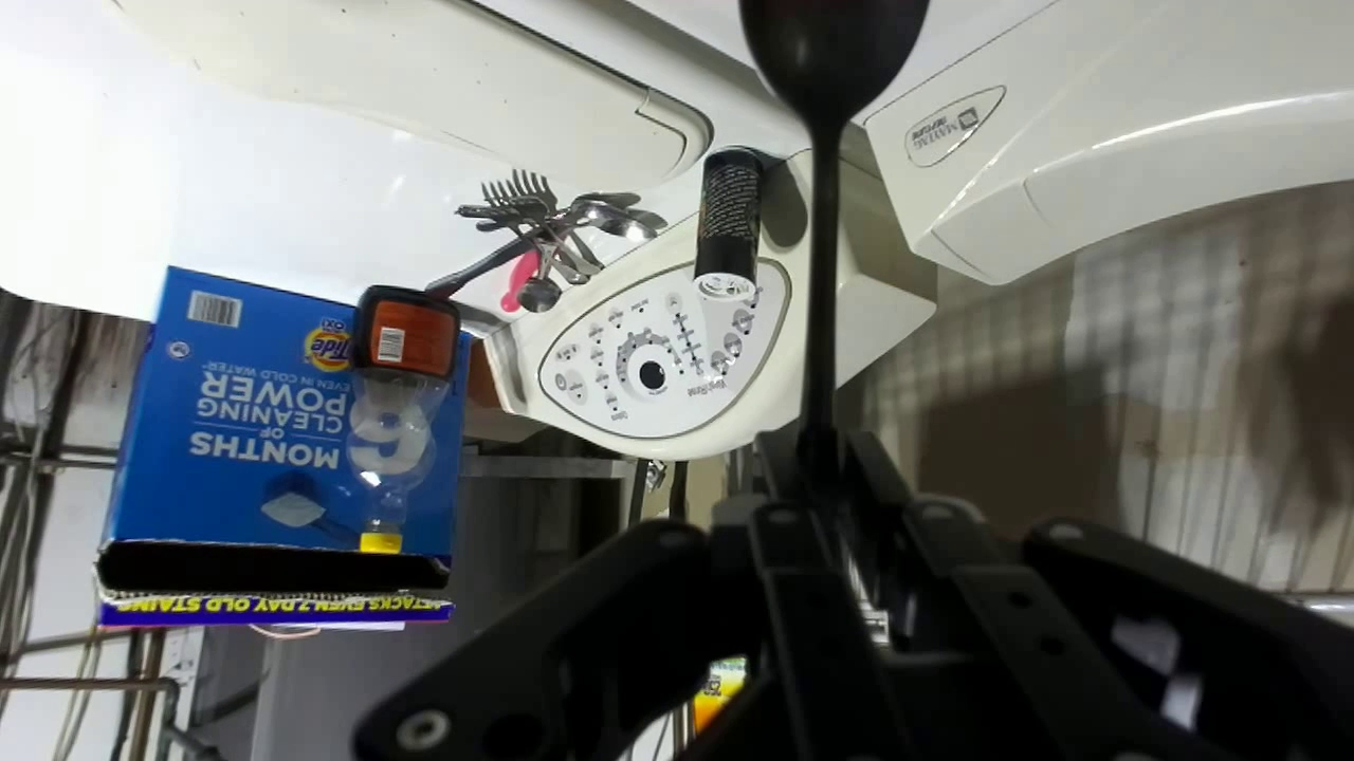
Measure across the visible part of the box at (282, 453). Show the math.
True span ~ 31.0 cm
Endpoints: (270, 622), (295, 295)
Apparent span = sqrt((295 - 270)**2 + (622 - 295)**2) = 328 px
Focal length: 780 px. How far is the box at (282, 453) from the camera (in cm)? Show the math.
Depth = focal length * true span / apparent span = 780 * 31.0 / 328 = 73.7 cm
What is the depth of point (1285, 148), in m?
0.348
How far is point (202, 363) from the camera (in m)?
0.711
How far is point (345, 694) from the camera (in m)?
1.140
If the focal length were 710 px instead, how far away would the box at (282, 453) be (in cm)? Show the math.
Depth = focal length * true span / apparent span = 710 * 31.0 / 328 = 67.1 cm
